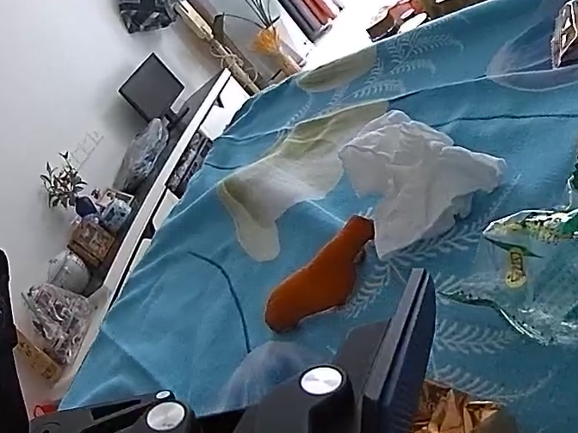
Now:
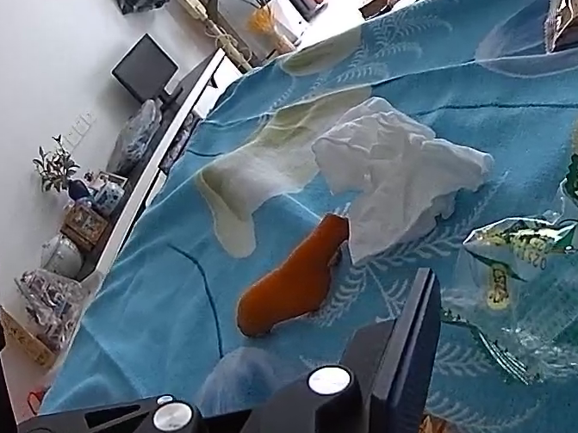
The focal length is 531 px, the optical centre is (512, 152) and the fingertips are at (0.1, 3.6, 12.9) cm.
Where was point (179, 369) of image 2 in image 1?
[205, 366]
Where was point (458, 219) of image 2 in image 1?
[475, 218]
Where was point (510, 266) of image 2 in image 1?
[526, 247]
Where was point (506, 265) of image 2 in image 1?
[523, 247]
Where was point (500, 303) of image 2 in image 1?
[517, 282]
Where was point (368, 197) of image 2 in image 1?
[391, 200]
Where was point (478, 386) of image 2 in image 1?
[496, 362]
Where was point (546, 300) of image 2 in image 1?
[556, 282]
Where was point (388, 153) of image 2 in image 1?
[409, 159]
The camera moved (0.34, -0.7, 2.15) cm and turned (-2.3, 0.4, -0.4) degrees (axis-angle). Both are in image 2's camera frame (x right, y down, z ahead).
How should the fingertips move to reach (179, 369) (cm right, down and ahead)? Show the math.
Match in image 1: (205, 366)
Lens distortion: too large to triangulate
Depth ≈ 21.9 cm
Right of the camera ≈ -17.4 cm
Down from the camera ≈ 11.3 cm
From the fingertips = (right, down, depth) - fingertips = (-17.4, 11.3, 21.9) - (0.1, 3.6, 12.9) = (-17.5, 7.7, 9.0) cm
Would closing now pinch that exact spot? no
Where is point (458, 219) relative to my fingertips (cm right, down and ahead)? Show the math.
Match in image 1: (475, 218)
Lens distortion: small
With the camera's turn undone = (475, 218) rotated by (2.3, -0.4, 0.4) degrees = (471, 196)
Shift in y = 196 - 219 = -23 px
Pixels from centre = 196 - 152 = 44 px
Depth = (focal length · move down - pixels from centre · move ahead) / shift = (531 · (-0.7) - 44 · 2.15) / (-23) = (-371.7 - 94.6) / (-23) = -466.3 / (-23) = 20.3 cm
Right of the camera = (x - centre x) · depth / focal length = (458 - 512) · 20.3 / 531 = -2.1 cm
Down from the camera = (y - centre y) · depth / focal length = (219 - 152) · 20.3 / 531 = 2.6 cm
From the fingertips = (right, down, depth) - fingertips = (-2.1, 2.6, 20.3) - (0.1, 3.6, 12.9) = (-2.2, -1.0, 7.4) cm
Would closing now pinch that exact spot? no
